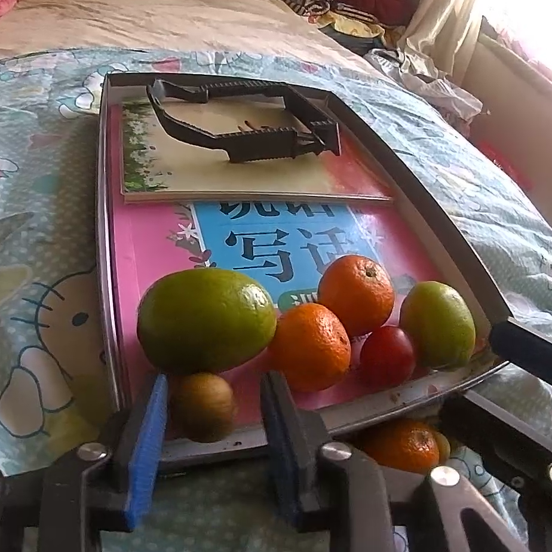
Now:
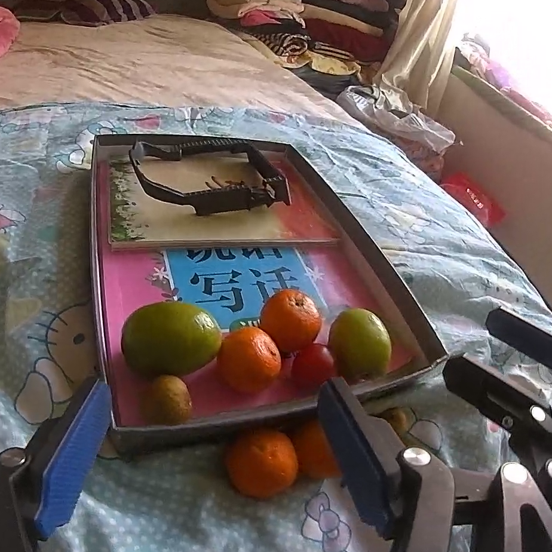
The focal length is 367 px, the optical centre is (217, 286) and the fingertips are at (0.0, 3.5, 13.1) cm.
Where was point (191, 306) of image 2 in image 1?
[232, 275]
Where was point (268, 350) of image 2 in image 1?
[337, 336]
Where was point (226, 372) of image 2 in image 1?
[281, 365]
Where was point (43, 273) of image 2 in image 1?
[35, 233]
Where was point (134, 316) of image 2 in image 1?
[157, 288]
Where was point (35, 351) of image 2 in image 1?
[21, 337]
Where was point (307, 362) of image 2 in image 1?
[378, 349]
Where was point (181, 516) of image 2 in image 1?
out of view
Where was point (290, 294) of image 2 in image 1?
[357, 261]
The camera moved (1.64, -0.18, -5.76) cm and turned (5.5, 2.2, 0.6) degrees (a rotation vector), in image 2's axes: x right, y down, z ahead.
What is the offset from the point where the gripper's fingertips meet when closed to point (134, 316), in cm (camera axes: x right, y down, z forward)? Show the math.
Match in image 1: (157, 288)
Lens distortion: small
Corrected for the turn = (157, 288) rotated by (-5.5, -2.2, -0.6) degrees = (142, 324)
Disparity in x = 142 - 134 = 8 px, too small to triangulate
Depth by eye ≈ 19.4 cm
Right of the camera = (x - centre x) × depth / focal length = (134 - 217) × 19.4 / 367 = -4.4 cm
Down from the camera = (y - centre y) × depth / focal length = (316 - 286) × 19.4 / 367 = 1.6 cm
Offset = (right, down, depth) - fingertips = (-4.4, 1.6, 19.4) - (0.0, 3.5, 13.1) = (-4.4, -1.9, 6.3) cm
Would the fingertips close on that exact spot? no
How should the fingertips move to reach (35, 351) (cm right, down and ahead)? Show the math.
Match in image 1: (21, 337)
Lens distortion: significant, but it mostly cancels in the depth
Corrected for the turn = (21, 337) rotated by (-5.5, -2.2, -0.6) degrees = (-1, 377)
Disparity in x = -1 - 35 = -36 px
Pixels from centre = -1 - 217 = -218 px
Depth = (focal length × move right - pixels from centre × move ahead) / disparity = (367 × 1.64 - (-218) × (-5.76)) / (-36) = (601.88 - 1255.68) / (-36) = -653.8 / (-36) = 18.2 cm
Right of the camera ≈ -10.0 cm
Down from the camera ≈ 3.6 cm
Offset = (right, down, depth) - fingertips = (-10.0, 3.6, 18.2) - (0.0, 3.5, 13.1) = (-10.0, 0.1, 5.1) cm
Would the fingertips close on that exact spot? no
